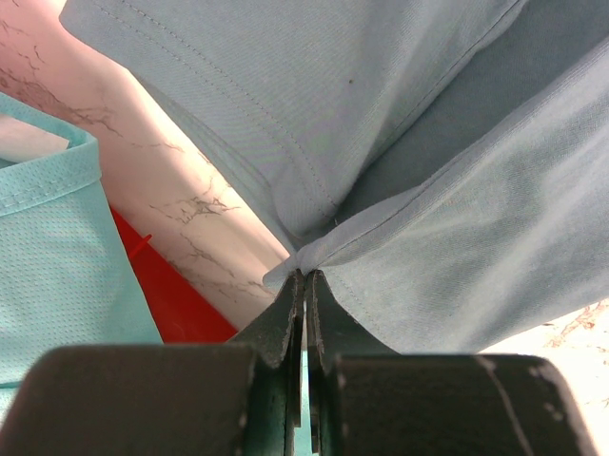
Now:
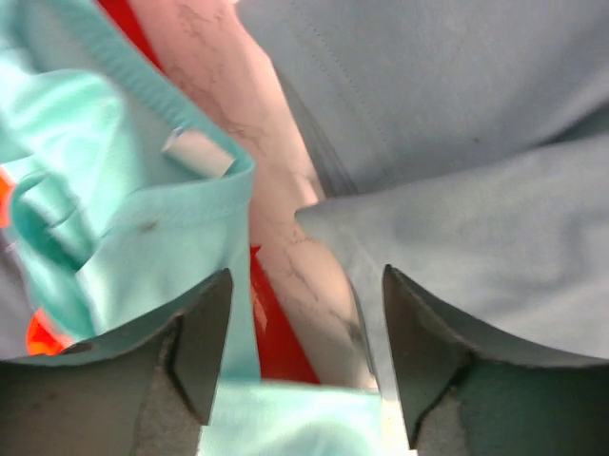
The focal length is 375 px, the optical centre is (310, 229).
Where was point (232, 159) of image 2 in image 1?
[66, 141]
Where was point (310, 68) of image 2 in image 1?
[126, 22]
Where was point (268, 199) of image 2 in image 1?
[143, 182]
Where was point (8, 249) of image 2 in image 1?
out of view
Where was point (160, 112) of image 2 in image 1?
out of view
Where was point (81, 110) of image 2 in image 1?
out of view
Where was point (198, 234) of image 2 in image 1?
[32, 225]
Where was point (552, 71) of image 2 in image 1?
out of view
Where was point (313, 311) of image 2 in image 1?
[234, 287]
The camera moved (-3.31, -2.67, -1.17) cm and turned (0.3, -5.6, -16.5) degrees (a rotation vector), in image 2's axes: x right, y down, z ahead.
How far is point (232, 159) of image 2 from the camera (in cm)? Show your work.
Match in image 1: (66, 141)
Lens distortion: small
With the camera's turn undone = (66, 141) rotated by (-0.3, 5.6, 16.5) degrees = (147, 90)
Shift in x = 147 − 232 = -85 px
Pixels from centre = 147 − 310 = -163 px
Depth = (focal length × move right − pixels from centre × move ahead) / shift = (375 × (-3.31) − (-163) × (-1.17)) / (-85) = (-1241.25 − 190.71) / (-85) = -1431.96 / (-85) = 16.8 cm
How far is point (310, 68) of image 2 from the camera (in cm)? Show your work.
Match in image 1: (126, 22)
Lens distortion: small
With the camera's turn undone = (126, 22) rotated by (-0.3, 5.6, 16.5) degrees = (232, -6)
Shift in x = 232 − 310 = -78 px
Pixels from centre = 232 − 310 = -78 px
Depth = (focal length × move right − pixels from centre × move ahead) / shift = (375 × (-3.31) − (-78) × (-1.17)) / (-78) = (-1241.25 − 91.26) / (-78) = -1332.51 / (-78) = 17.1 cm
